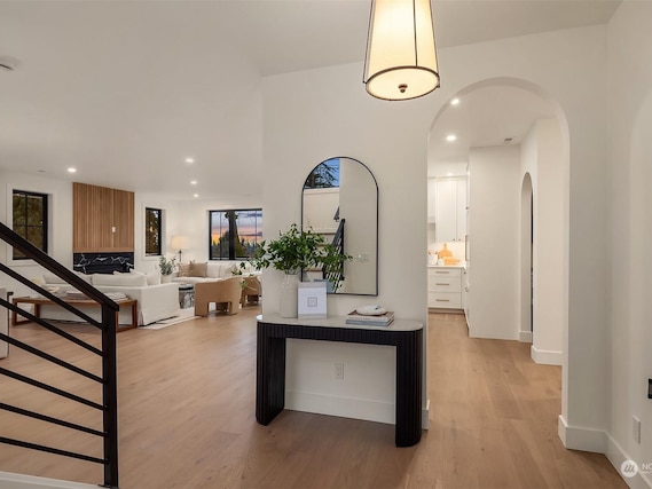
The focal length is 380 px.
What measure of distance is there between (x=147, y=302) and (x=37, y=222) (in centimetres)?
355

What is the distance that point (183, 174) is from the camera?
24.1ft

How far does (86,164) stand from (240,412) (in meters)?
5.45

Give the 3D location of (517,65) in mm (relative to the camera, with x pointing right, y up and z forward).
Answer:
(1257, 1173, 2447)

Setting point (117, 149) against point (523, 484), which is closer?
point (523, 484)

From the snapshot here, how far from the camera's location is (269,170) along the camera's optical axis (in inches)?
120

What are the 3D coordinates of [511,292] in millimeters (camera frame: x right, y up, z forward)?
(2493, -645, 5004)

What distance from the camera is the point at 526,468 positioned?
6.98 ft

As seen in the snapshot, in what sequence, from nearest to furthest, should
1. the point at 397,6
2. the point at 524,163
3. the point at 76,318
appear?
the point at 397,6 < the point at 524,163 < the point at 76,318

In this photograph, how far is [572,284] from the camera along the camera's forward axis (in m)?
2.33

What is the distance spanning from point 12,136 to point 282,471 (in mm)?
5141

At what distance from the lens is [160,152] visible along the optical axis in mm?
5613

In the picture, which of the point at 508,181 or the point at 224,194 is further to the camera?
the point at 224,194

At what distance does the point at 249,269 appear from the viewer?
10212mm

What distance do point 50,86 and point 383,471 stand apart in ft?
12.6

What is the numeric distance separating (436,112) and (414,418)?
6.67ft

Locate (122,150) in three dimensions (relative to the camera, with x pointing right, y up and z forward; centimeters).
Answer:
(-288, 133, 548)

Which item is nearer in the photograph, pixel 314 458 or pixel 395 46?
pixel 395 46

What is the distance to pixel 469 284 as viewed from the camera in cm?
525

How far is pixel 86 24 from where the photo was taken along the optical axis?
2.33 m

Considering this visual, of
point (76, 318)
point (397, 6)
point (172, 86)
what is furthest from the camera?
point (76, 318)

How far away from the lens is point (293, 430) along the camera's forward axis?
263cm

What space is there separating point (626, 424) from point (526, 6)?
2.40 metres
